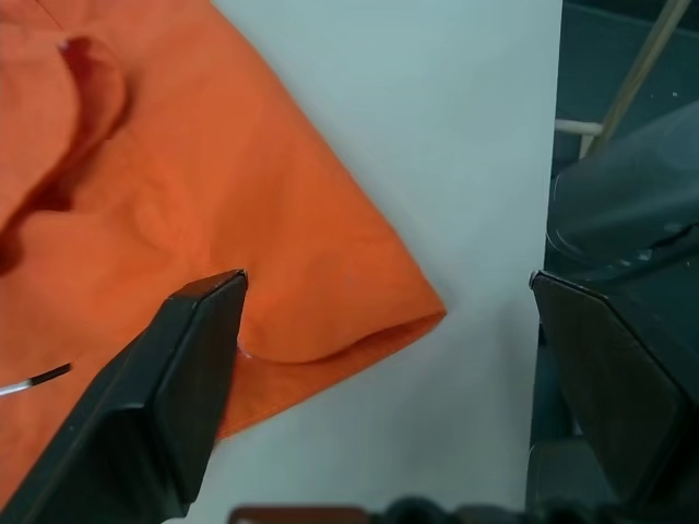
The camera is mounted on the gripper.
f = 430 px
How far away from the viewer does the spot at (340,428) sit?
Roughly 11.9 cm

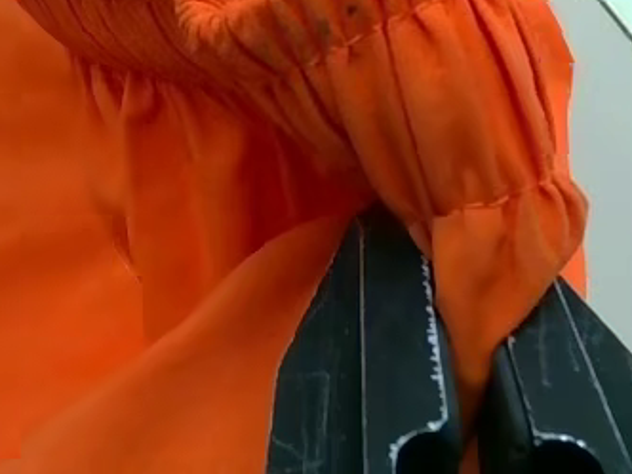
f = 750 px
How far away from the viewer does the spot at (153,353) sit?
Roughly 10.5 cm

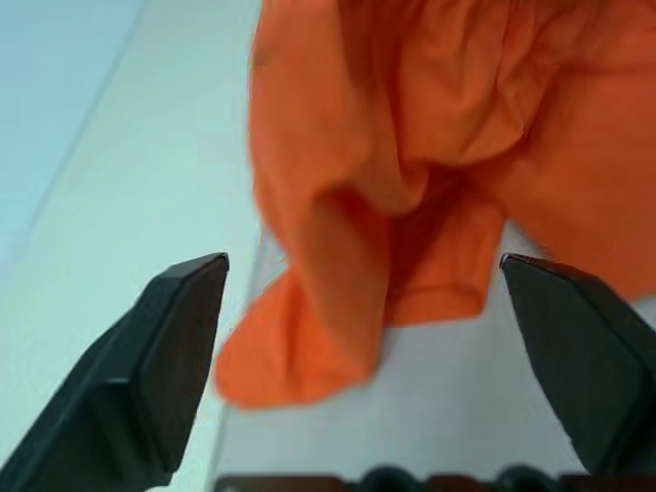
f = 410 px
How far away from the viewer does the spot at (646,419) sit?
Roughly 6.1 cm

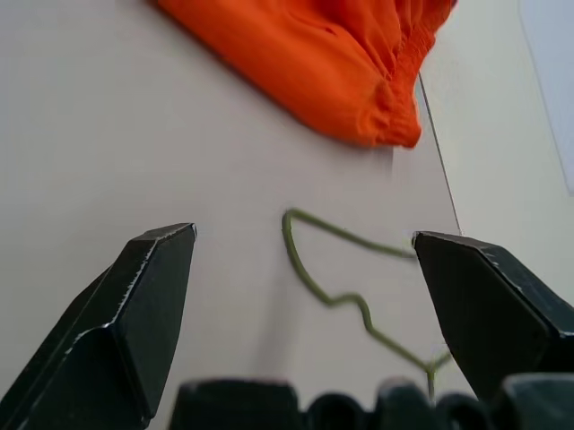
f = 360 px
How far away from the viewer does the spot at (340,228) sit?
Roughly 20.4 cm

